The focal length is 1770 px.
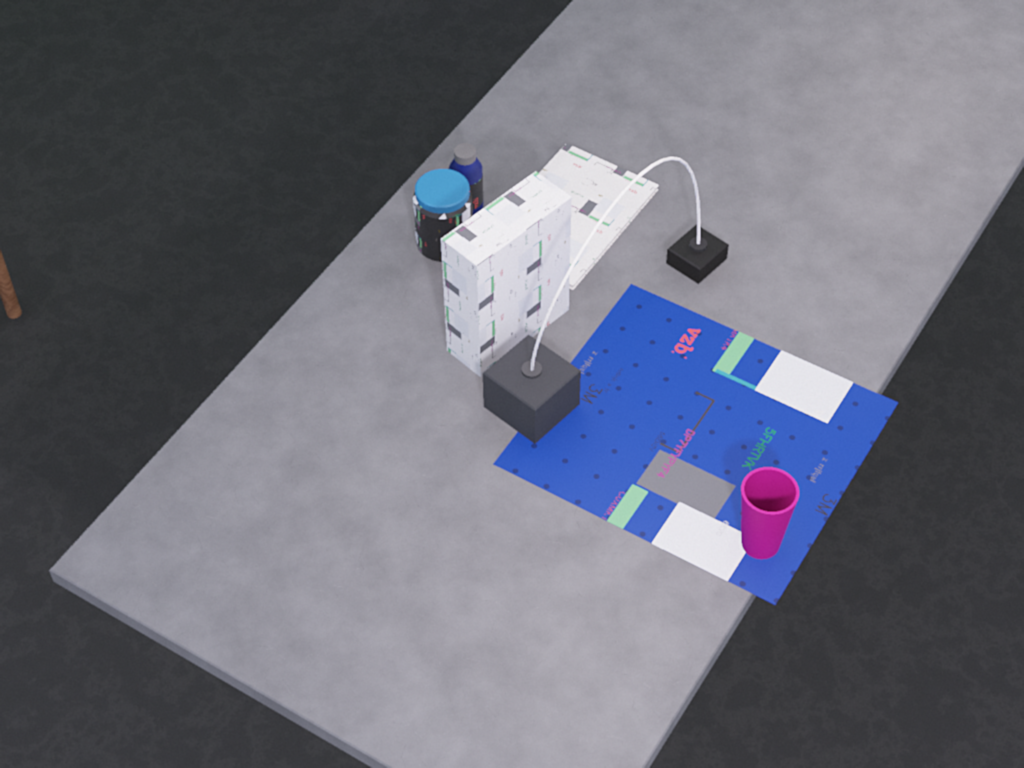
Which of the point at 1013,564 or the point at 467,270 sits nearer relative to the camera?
the point at 467,270

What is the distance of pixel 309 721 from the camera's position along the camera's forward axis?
2.013 meters

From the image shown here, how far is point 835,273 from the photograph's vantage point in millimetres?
2429

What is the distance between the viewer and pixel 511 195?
7.291 ft

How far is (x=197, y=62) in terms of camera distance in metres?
3.901

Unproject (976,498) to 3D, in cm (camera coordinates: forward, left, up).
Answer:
(316.4, -82.9, -20.4)

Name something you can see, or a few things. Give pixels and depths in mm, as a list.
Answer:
- box (506, 271): 2210 mm

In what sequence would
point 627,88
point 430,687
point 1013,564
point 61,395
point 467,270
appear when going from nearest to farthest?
point 430,687, point 467,270, point 627,88, point 1013,564, point 61,395

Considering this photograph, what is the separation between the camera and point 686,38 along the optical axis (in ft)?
8.967

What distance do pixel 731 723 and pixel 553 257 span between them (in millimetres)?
992

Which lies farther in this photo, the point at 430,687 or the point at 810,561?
the point at 810,561

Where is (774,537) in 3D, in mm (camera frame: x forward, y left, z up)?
(2098, -311, -182)

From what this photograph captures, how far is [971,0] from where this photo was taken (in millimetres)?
2785

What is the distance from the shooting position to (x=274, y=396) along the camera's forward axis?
2302 millimetres

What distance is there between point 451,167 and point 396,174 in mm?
1252

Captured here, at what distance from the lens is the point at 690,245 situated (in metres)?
2.411

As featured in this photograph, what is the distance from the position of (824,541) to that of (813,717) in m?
0.347

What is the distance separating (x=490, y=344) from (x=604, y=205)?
0.332 metres
